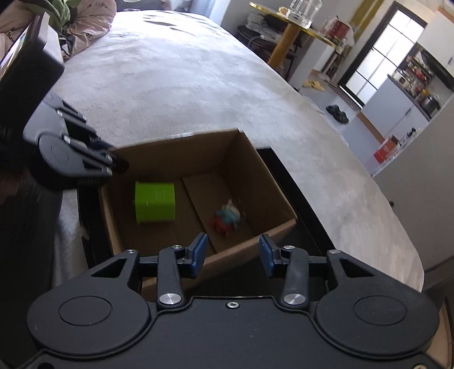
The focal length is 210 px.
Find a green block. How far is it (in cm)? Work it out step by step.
Position in the image: (155, 199)
Edges: (155, 182), (155, 220)
Span in the image = 220 - 182 = 38 px
True span ≈ 4.2 cm
Distance from the camera = focal length · true span / span in the image = 210 · 4.2 / 38 = 23.2 cm
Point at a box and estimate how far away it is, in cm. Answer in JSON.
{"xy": [212, 168], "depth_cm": 31.5}
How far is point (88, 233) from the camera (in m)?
0.208
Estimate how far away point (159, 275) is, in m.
0.070
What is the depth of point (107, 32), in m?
0.543
